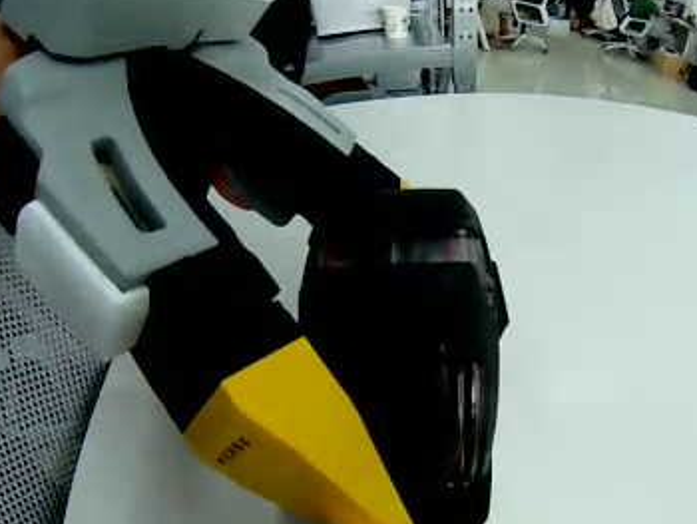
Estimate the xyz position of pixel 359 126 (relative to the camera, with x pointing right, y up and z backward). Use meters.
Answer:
(0.007, 0.124, -0.373)

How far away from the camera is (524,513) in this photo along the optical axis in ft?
0.359

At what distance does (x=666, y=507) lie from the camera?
9.6cm

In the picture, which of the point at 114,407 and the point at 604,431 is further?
the point at 114,407

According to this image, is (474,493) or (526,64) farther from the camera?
(526,64)

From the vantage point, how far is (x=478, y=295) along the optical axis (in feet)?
0.280

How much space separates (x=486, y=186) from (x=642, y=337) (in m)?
0.142

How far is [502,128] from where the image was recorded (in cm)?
33.6

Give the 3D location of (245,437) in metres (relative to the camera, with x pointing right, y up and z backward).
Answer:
(-0.018, -0.028, -0.065)

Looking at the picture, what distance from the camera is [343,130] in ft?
0.519

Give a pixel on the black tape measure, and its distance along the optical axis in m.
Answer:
(419,357), 0.085 m

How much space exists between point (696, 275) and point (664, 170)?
0.138m

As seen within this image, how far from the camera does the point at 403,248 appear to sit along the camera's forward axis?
0.091m

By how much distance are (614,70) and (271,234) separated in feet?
13.020

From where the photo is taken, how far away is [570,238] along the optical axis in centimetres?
21.2

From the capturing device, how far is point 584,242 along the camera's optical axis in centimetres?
20.8

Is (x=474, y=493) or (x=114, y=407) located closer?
(x=474, y=493)

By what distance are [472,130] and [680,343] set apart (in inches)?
9.62
